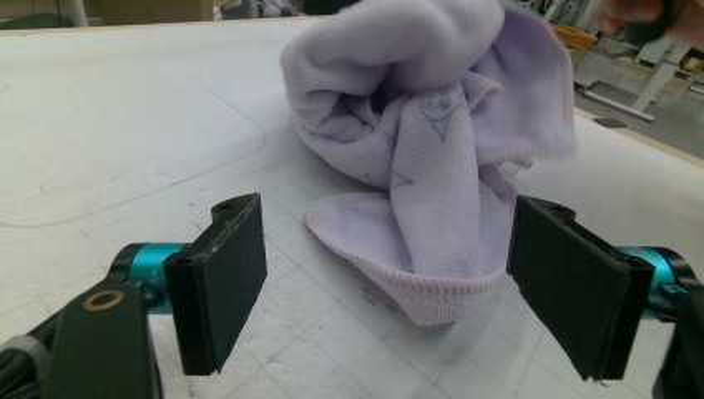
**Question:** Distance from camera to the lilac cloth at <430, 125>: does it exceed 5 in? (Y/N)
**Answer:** Y

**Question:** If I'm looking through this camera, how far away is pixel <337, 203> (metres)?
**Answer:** about 0.188 m

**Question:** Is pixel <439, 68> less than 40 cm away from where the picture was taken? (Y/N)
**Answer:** Y

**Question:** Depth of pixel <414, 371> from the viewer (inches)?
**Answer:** about 5.2 in

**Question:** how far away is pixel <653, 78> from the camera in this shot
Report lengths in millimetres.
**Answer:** about 2695 mm

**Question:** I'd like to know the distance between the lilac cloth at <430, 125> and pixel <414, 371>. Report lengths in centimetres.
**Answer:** about 11.0 cm

